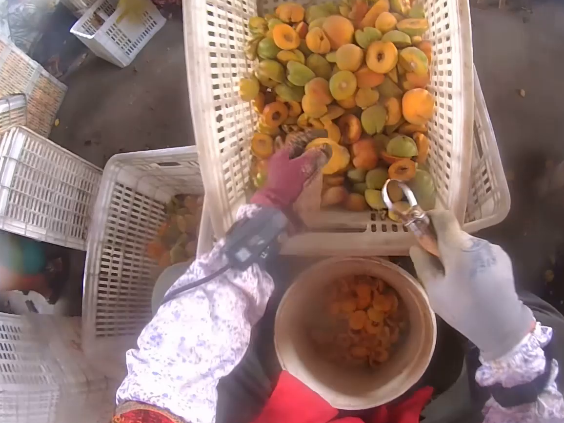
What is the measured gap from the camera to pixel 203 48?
352mm

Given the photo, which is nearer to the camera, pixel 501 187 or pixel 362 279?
pixel 501 187

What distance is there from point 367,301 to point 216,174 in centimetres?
40.5

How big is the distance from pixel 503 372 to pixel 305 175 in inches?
11.72

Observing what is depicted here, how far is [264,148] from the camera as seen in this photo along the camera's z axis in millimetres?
544

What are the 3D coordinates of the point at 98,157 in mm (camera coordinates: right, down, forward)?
(-799, -219, 1112)

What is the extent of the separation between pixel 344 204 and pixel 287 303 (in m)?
0.196

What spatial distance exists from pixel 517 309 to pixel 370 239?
1.375ft

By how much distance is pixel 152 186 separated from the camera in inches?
31.63

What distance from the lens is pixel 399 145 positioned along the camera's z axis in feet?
1.476

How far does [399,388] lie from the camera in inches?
16.30

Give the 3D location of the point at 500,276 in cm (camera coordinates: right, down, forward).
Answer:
(17.3, 5.5, 19.0)

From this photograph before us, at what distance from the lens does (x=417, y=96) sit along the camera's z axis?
392 mm

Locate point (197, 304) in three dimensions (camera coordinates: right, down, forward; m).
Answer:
(-0.087, 0.093, 0.286)

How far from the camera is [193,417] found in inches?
7.87

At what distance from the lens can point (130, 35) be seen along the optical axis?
1.110 metres

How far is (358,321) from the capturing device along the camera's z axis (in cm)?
58.9

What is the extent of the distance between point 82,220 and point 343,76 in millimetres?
900

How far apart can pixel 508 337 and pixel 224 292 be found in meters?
0.271
